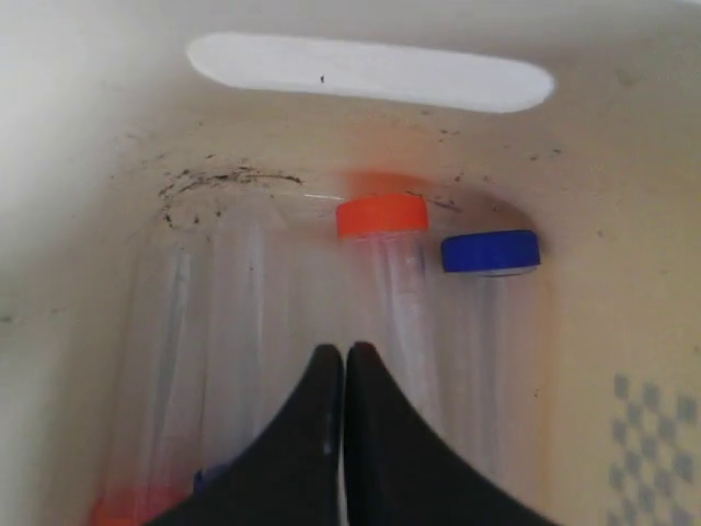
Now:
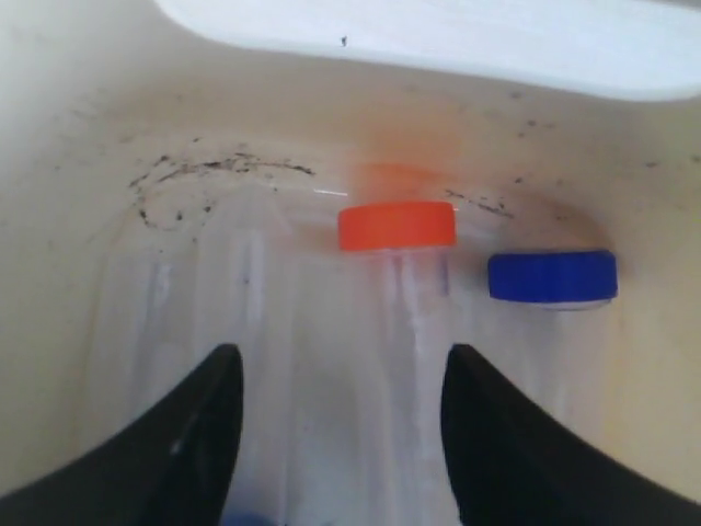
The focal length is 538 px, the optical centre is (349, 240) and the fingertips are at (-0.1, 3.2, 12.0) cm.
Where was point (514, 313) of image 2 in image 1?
[463, 283]
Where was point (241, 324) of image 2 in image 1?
[249, 305]
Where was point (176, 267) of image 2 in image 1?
[195, 261]
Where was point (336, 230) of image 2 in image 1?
[335, 222]
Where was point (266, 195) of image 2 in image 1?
[265, 201]
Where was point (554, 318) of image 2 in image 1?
[495, 284]
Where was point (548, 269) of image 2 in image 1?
[486, 244]
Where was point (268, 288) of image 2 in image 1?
[269, 275]
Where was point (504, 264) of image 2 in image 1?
[454, 244]
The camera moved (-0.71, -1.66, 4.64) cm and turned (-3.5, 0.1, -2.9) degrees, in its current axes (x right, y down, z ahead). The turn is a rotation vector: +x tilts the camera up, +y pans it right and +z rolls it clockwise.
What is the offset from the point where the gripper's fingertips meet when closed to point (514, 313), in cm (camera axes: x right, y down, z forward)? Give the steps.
Same point in image 1: (463, 283)
Lens distortion: small
With the camera's turn undone = (463, 283) rotated by (3.5, -0.1, 2.9) degrees = (460, 256)
Parallax in y = 256 - 313 = -57 px
Pixels from centre = 256 - 240 = 16 px
Depth = (focal length · move down - pixels from centre · move ahead) / parallax = (538 · (-1.66) - 16 · 4.64) / (-57) = (-893.08 - 74.24) / (-57) = -967.32 / (-57) = 17.0 cm
Right of the camera = (x - centre x) · depth / focal length = (514 - 349) · 17.0 / 538 = 5.2 cm
Down from the camera = (y - centre y) · depth / focal length = (313 - 240) · 17.0 / 538 = 2.3 cm
From the fingertips = (right, down, depth) - fingertips = (5.2, 2.3, 17.0) - (-0.1, 3.2, 12.0) = (5.3, -0.9, 5.0) cm
If I closed now, would that point be between the fingertips? no
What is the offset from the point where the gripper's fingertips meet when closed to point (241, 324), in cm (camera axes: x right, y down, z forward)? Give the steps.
Same point in image 1: (249, 305)
Lens distortion: small
With the camera's turn undone = (249, 305) rotated by (3.5, -0.1, 2.9) degrees = (246, 267)
Parallax in y = 267 - 324 = -57 px
Pixels from centre = 267 - 240 = 27 px
Depth = (focal length · move down - pixels from centre · move ahead) / parallax = (538 · (-1.66) - 27 · 4.64) / (-57) = (-893.08 - 125.28) / (-57) = -1018.36 / (-57) = 17.9 cm
Right of the camera = (x - centre x) · depth / focal length = (241 - 349) · 17.9 / 538 = -3.6 cm
Down from the camera = (y - centre y) · depth / focal length = (324 - 240) · 17.9 / 538 = 2.8 cm
From the fingertips = (right, down, depth) - fingertips = (-3.6, 2.8, 17.9) - (-0.1, 3.2, 12.0) = (-3.5, -0.4, 5.9) cm
If I closed now, would that point be between the fingertips? no
